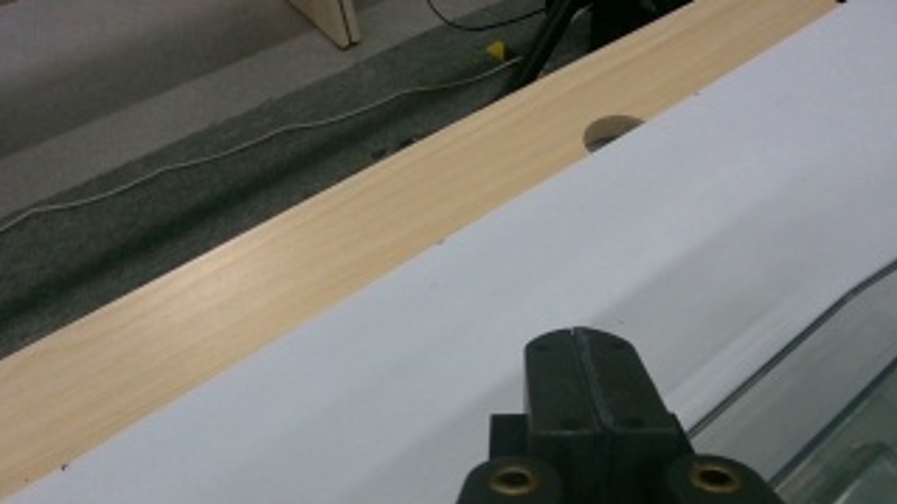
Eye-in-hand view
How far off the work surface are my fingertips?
~0.146 metres.
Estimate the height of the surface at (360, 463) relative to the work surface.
~0.000 metres.
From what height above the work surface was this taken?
~0.246 metres.
